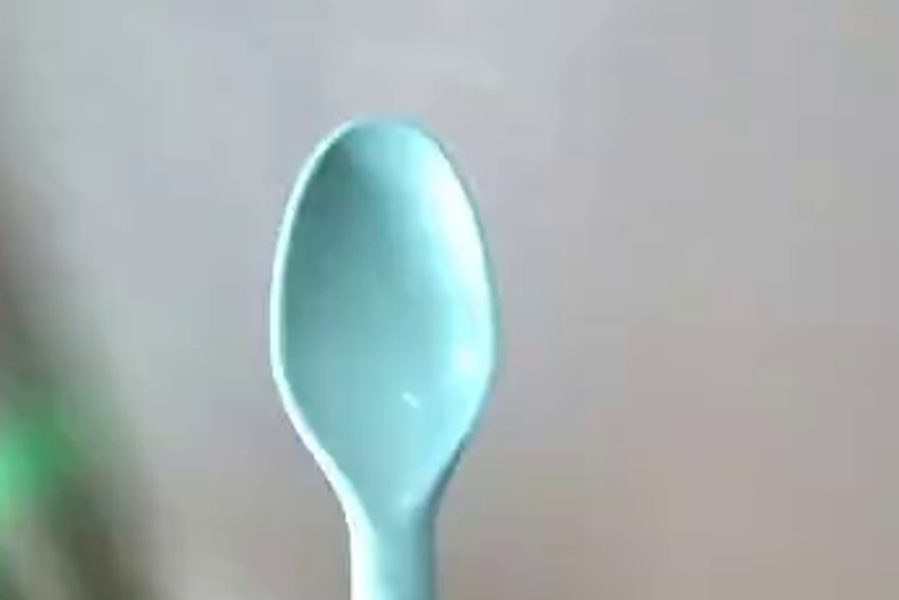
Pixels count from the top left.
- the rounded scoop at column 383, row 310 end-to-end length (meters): 0.058
